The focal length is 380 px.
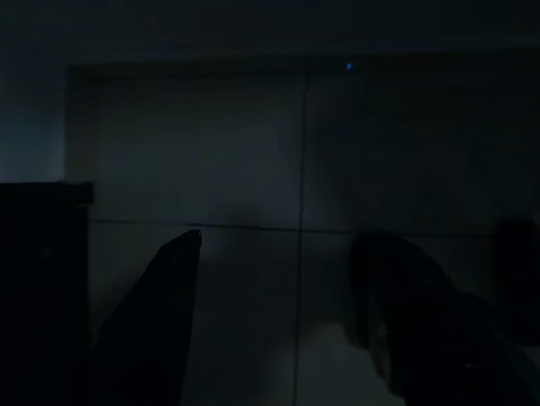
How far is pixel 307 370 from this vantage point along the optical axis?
2.182 ft

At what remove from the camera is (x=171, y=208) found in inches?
27.46

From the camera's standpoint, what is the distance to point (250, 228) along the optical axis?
2.192 ft

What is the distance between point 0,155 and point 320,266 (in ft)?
1.638

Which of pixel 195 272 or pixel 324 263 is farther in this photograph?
pixel 324 263

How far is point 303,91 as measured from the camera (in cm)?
64.2

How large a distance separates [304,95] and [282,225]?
0.733 feet

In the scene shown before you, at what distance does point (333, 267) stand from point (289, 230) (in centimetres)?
9.6

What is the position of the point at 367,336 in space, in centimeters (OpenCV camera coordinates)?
(16.1, 22.1, 63.8)

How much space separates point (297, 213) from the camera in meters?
0.654

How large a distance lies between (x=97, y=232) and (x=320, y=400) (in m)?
0.513

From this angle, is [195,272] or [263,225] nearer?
[195,272]

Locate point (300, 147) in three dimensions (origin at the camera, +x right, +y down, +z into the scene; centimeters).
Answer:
(5.2, -9.4, 64.7)

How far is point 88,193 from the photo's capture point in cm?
63.4

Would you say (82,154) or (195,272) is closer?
(195,272)

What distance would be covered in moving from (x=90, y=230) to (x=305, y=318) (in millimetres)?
437

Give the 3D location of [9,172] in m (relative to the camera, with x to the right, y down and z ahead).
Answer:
(-0.350, -0.041, 0.496)

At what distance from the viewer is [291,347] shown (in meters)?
0.666

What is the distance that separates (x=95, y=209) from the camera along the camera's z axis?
28.39 inches

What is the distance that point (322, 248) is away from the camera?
2.133ft

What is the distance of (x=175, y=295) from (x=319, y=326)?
0.617 metres
